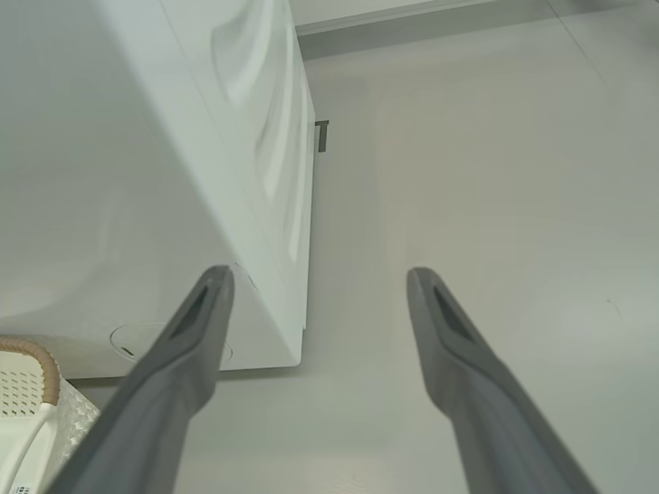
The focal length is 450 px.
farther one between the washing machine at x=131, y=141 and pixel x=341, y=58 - pixel x=341, y=58
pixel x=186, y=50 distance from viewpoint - 252 millimetres
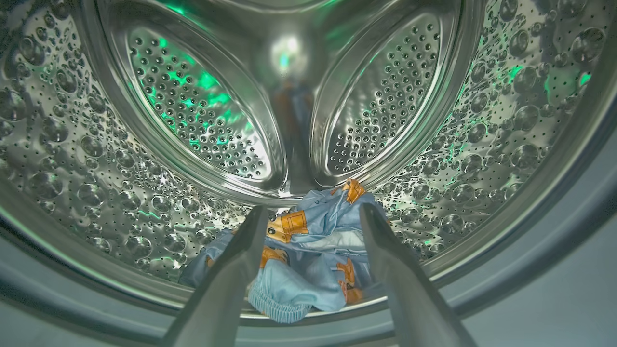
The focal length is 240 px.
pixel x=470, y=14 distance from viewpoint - 277 millimetres
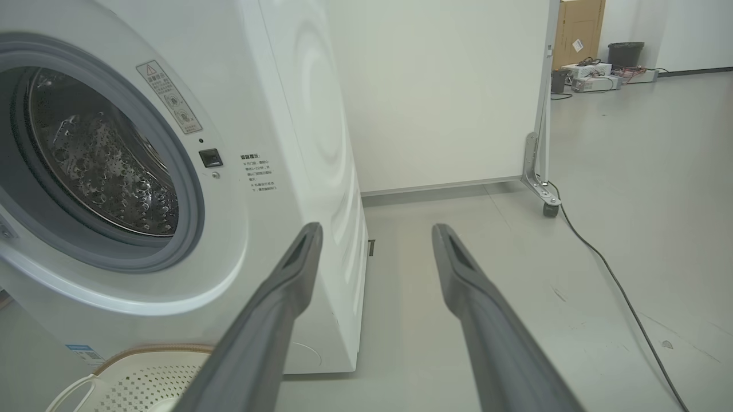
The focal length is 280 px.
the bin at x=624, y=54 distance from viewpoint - 2447 millimetres
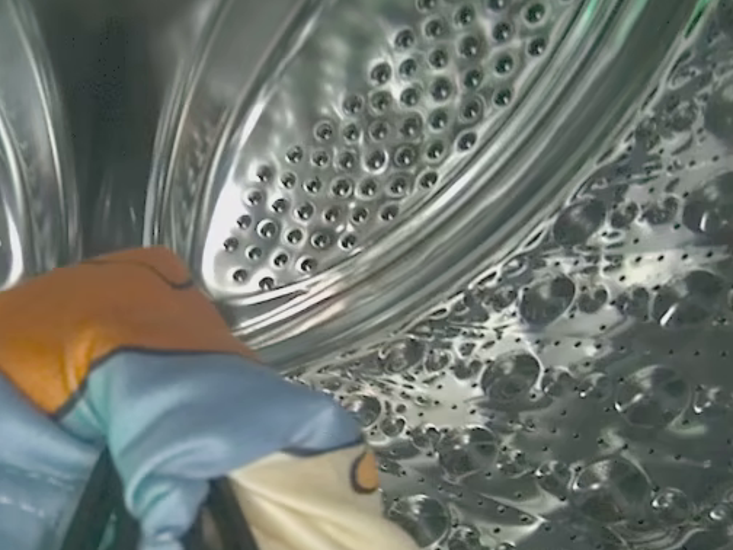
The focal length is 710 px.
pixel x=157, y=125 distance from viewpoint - 319 millimetres
